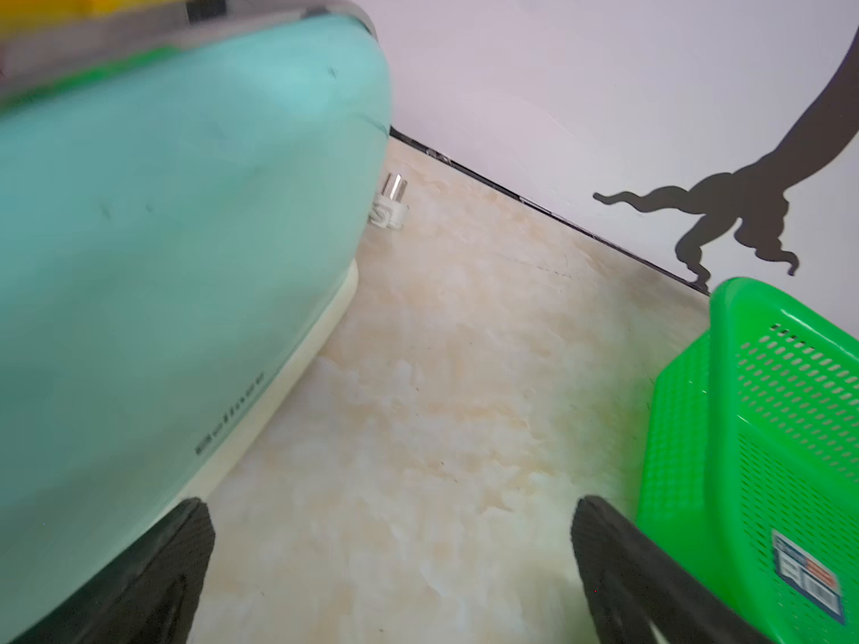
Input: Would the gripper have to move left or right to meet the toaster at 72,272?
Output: The answer is left.
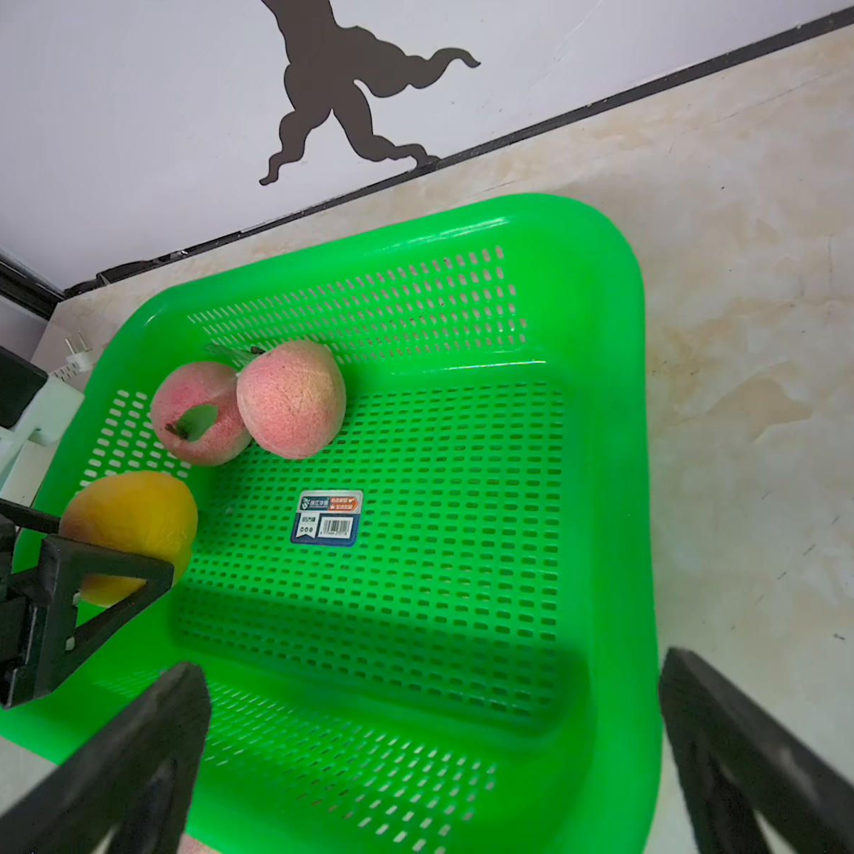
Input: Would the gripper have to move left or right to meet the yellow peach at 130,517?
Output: The answer is left.
